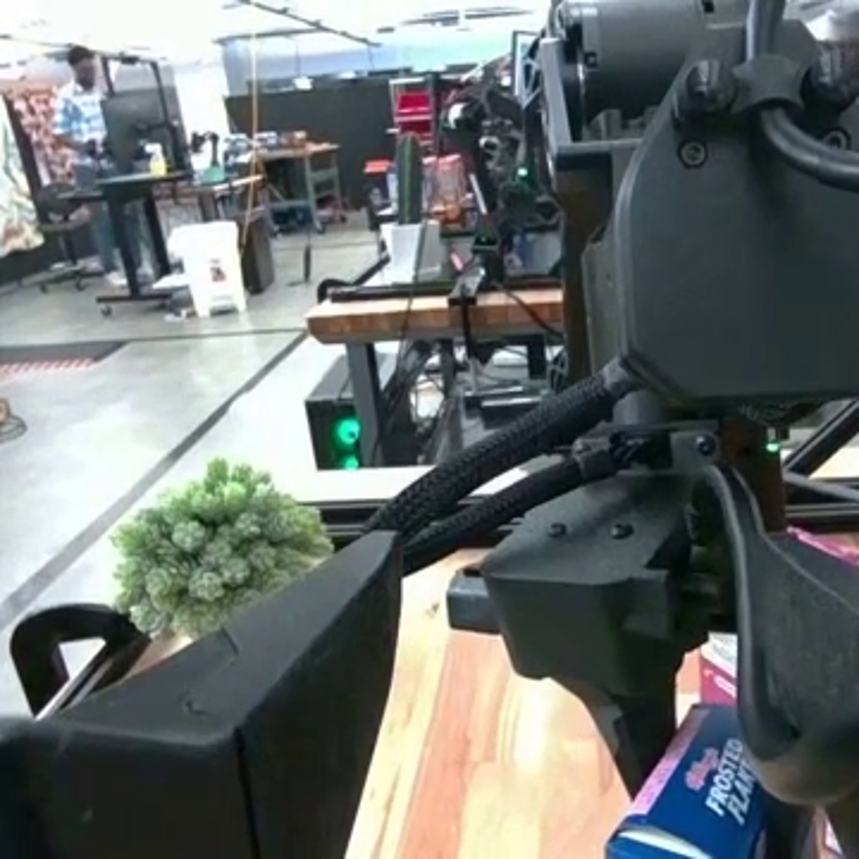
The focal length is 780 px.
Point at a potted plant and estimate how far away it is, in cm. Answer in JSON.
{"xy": [230, 538], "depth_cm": 54.9}
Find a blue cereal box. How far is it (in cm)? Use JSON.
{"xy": [695, 814], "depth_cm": 23.6}
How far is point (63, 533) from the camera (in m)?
2.75
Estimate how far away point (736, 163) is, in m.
0.15
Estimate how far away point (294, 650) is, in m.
0.07
